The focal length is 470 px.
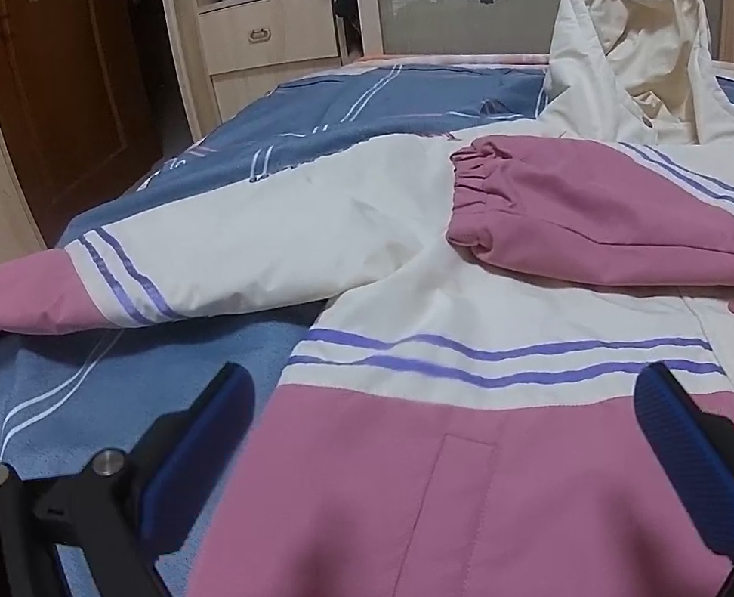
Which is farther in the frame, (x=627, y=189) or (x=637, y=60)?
(x=637, y=60)

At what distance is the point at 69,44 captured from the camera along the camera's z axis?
1.432 metres

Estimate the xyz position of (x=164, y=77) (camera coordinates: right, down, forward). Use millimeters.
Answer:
(-1241, -1221, 2320)

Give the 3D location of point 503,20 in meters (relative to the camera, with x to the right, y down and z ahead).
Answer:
(0.301, -0.641, 0.904)

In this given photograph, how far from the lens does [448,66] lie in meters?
0.823

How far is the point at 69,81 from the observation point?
1.494 metres

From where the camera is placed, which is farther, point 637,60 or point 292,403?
point 637,60

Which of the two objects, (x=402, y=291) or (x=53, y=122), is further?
(x=53, y=122)

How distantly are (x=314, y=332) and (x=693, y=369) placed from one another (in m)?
0.205

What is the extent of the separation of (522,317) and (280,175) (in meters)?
0.243

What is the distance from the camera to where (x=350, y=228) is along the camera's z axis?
0.987 feet

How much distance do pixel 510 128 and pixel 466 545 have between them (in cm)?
37.9

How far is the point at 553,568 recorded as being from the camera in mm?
142

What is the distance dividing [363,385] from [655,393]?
14.5 cm

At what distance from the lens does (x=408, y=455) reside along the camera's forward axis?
190 millimetres

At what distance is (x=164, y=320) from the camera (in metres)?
0.276

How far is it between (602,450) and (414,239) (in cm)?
17.8

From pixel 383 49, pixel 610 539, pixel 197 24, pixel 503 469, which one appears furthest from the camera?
pixel 197 24

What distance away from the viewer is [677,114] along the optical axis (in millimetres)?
429

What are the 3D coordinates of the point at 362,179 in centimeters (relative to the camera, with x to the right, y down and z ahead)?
(-0.4, -9.3, 35.6)

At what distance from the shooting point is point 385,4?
0.948m

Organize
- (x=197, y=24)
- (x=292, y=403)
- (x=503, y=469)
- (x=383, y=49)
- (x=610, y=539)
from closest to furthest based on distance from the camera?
(x=610, y=539) → (x=503, y=469) → (x=292, y=403) → (x=383, y=49) → (x=197, y=24)

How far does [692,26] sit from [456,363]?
0.508 meters
